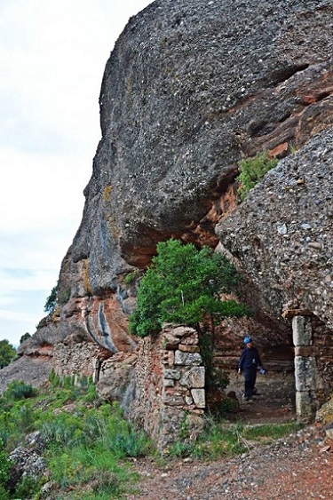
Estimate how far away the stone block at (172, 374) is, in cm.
749.2
